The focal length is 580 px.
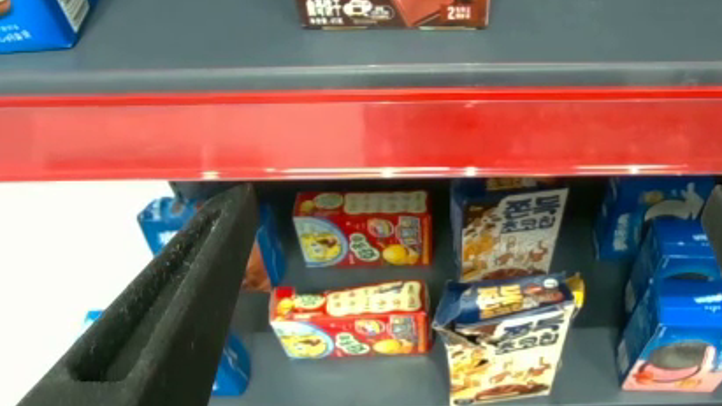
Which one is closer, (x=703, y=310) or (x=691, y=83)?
(x=691, y=83)

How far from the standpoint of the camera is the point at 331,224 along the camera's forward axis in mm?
630

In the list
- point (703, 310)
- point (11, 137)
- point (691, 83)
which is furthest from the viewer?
point (703, 310)

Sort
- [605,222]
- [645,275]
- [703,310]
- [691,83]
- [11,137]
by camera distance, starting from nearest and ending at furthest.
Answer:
[691,83] → [11,137] → [703,310] → [645,275] → [605,222]

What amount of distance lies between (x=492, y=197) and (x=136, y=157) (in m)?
0.34

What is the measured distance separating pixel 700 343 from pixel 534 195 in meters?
0.20

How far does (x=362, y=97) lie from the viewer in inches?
9.98

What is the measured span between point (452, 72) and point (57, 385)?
8.12 inches

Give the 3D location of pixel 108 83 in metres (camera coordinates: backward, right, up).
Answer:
(-0.271, -0.110, 0.052)

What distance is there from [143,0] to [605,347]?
1.695 ft

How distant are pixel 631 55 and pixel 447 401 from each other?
41.0 cm

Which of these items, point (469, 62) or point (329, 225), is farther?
point (329, 225)

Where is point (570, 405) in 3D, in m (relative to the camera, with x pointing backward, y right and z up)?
(-0.542, 0.209, -0.202)

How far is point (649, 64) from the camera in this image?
0.798 feet

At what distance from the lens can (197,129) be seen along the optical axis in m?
0.27

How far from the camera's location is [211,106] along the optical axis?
263mm

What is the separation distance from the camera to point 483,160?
258 mm

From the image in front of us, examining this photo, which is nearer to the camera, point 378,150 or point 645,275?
point 378,150

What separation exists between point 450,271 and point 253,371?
0.24 m

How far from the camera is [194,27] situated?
29.4 centimetres

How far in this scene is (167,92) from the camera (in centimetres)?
26.8

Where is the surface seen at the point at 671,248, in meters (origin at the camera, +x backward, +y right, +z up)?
(-0.508, 0.294, -0.042)

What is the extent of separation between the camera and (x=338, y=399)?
0.58 meters
